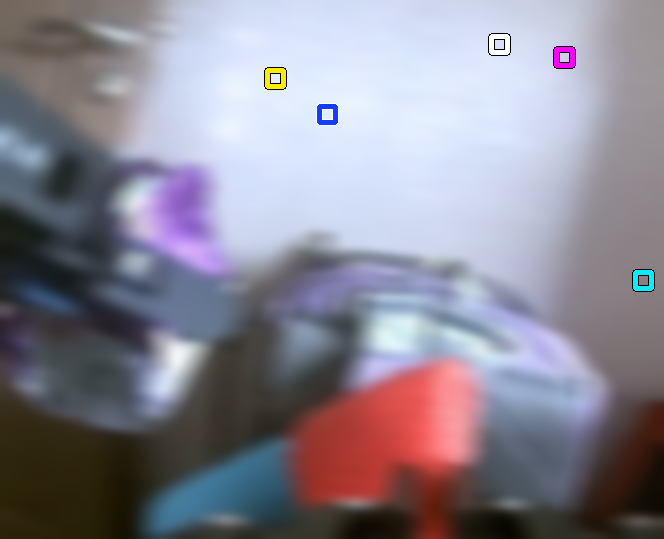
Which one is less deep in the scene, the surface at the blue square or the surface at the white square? The surface at the white square.
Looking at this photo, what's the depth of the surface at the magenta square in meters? Approximately 0.597 metres.
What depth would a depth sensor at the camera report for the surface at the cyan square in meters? Approximately 0.579 metres.
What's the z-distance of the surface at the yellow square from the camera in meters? Approximately 0.750 metres.
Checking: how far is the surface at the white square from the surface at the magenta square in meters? Approximately 0.075 metres.
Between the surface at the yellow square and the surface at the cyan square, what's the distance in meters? Approximately 0.513 metres.
